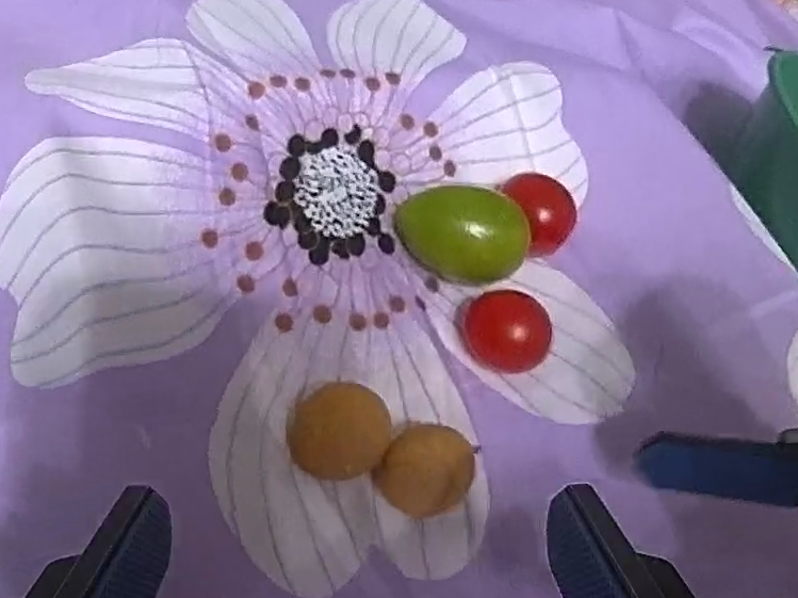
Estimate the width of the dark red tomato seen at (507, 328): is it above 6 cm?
No
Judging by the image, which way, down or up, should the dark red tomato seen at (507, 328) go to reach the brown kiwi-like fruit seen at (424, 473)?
Down
